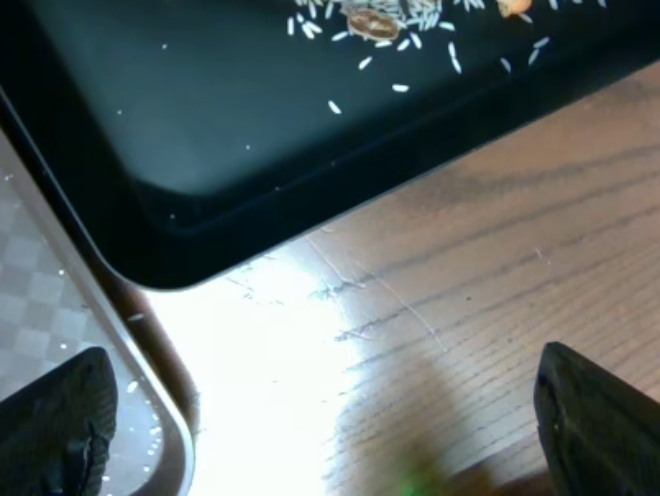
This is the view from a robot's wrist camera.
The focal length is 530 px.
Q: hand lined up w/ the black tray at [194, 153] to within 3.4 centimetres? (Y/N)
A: N
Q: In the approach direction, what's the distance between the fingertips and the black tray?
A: 13.0 centimetres more.
